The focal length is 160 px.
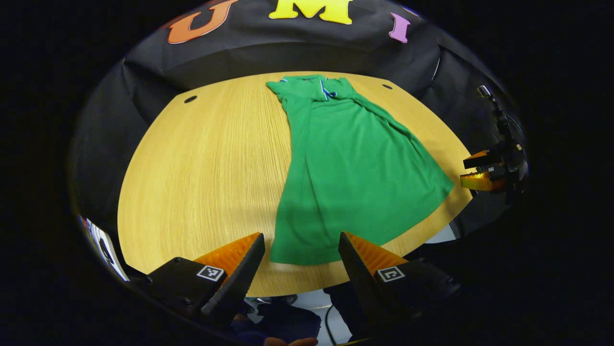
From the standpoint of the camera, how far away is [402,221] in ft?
0.57

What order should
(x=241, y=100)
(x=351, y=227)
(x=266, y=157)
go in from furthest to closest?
(x=241, y=100) > (x=266, y=157) > (x=351, y=227)

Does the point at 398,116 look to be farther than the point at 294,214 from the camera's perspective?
Yes

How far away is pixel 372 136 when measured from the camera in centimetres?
26.4

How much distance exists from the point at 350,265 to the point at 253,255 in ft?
0.26

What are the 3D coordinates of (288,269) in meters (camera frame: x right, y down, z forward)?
(-0.019, 0.118, 0.139)

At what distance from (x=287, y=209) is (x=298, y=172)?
0.06 m

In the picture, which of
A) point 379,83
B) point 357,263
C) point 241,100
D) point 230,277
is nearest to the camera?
point 230,277

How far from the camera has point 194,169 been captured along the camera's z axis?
203 mm

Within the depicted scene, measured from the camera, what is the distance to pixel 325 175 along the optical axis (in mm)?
210

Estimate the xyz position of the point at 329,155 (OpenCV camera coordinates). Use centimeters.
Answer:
(3.7, -3.4, 23.1)

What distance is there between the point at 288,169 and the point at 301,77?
1.424ft

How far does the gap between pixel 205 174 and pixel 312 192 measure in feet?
0.54

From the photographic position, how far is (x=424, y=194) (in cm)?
19.7

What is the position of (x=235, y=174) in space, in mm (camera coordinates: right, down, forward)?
(-101, -2, 205)

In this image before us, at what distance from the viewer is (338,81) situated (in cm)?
41.9

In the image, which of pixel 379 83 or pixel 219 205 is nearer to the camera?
pixel 219 205

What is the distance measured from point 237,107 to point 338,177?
0.30 metres

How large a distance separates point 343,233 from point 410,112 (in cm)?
48.0

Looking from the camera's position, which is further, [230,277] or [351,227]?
[351,227]

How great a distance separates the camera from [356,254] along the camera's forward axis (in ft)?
0.32

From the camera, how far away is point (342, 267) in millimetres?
143

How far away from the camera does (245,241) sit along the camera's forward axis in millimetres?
120
